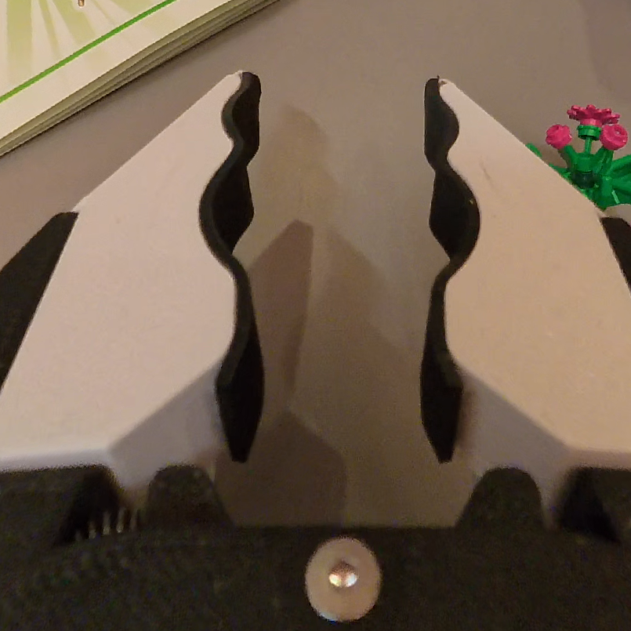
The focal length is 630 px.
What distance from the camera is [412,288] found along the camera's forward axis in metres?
0.182

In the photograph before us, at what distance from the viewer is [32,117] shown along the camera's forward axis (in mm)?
142

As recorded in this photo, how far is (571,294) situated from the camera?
81 millimetres

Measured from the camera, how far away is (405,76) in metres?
0.197

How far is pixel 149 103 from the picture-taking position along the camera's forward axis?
163 mm

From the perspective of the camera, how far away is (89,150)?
0.155 metres

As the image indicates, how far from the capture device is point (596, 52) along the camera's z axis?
0.779 feet
